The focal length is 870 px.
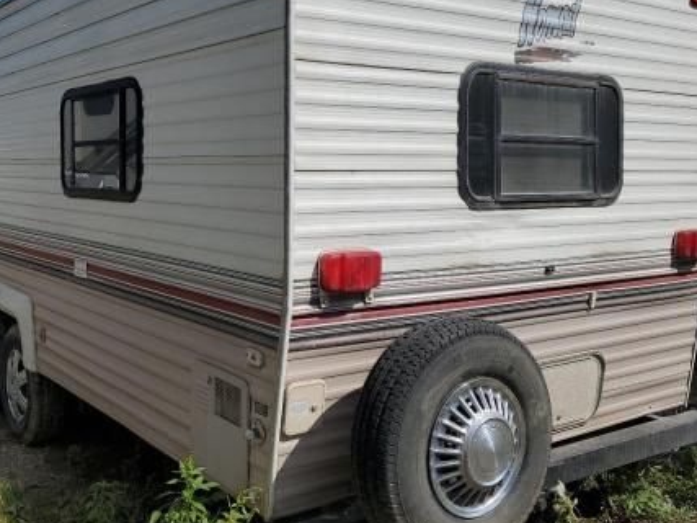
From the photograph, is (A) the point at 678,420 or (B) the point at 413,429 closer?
(B) the point at 413,429

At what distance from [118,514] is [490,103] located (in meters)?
2.43

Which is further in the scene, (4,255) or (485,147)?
(4,255)

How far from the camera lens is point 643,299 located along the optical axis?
4191mm

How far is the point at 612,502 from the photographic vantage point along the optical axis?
4.43 metres

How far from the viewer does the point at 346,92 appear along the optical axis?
9.65 ft

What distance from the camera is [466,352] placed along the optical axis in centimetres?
307

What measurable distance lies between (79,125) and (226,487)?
82.2 inches

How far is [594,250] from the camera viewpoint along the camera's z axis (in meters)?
3.92

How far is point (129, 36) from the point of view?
376cm

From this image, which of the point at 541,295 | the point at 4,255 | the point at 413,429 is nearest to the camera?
the point at 413,429

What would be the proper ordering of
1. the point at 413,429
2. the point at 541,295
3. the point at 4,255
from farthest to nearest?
the point at 4,255, the point at 541,295, the point at 413,429

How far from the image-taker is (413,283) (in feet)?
10.6

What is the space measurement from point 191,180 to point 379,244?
0.80m

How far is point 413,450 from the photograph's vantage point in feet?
9.65

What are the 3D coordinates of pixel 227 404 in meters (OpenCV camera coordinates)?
(-0.44, 0.52, 3.17)

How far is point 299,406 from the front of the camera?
9.67 feet

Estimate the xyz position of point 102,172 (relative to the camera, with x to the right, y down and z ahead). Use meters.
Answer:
(-1.19, -0.43, 4.10)

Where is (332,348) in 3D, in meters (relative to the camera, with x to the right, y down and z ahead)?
(-0.06, 0.30, 3.01)

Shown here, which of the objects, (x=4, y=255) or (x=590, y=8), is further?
(x=4, y=255)

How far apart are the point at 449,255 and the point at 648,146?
4.54 feet

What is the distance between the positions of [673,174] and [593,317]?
88 centimetres

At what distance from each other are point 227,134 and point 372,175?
546 mm
